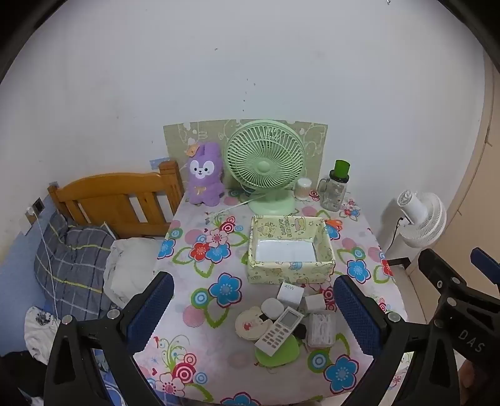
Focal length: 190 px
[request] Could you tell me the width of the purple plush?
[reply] Around 11.3 centimeters
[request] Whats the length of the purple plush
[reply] Around 22.1 centimeters
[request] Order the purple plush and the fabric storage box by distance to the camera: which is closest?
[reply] The fabric storage box
